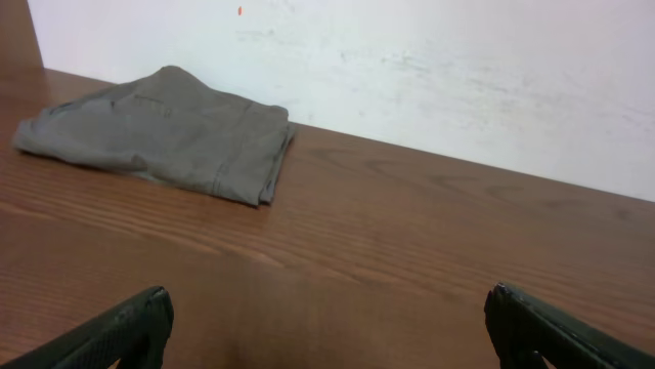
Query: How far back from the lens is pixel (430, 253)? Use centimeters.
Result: 37.6
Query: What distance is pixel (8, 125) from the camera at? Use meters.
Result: 0.415
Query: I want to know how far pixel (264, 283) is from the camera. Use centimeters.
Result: 29.7
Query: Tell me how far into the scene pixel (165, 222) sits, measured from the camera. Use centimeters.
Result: 33.3
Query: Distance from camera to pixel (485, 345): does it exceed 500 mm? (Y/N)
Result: N.
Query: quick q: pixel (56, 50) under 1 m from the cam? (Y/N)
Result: Y.
